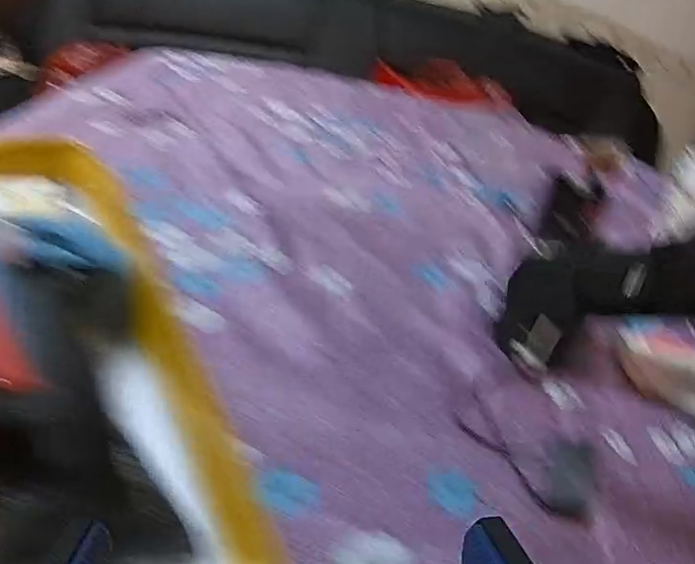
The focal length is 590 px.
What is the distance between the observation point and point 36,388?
0.496ft

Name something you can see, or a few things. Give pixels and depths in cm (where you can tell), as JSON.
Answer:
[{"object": "black sofa", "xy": [291, 16], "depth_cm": 147.6}, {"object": "cable", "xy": [567, 472]}, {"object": "yellow-rimmed box", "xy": [234, 491], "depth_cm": 16.6}]

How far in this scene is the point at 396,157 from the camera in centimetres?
56.1

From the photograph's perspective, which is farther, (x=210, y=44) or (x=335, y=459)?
(x=210, y=44)

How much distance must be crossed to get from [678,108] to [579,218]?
1.779 m

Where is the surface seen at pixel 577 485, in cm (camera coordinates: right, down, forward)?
(10.2, 8.4, 22.8)

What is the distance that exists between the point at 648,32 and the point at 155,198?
1.913 m

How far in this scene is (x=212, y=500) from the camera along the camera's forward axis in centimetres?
18.2

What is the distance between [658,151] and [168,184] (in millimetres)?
1727

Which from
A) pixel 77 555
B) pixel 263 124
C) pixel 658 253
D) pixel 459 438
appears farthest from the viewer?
pixel 263 124

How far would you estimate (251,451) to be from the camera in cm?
22.1

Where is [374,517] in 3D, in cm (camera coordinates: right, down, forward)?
(1.1, 8.8, 20.9)

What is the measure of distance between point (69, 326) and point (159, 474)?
2.50 inches

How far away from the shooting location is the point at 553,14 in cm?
167.4

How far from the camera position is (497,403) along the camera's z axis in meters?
0.284

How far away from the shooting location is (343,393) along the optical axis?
10.37 inches

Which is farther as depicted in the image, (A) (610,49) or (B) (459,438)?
(A) (610,49)

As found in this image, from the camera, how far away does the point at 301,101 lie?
2.173 ft
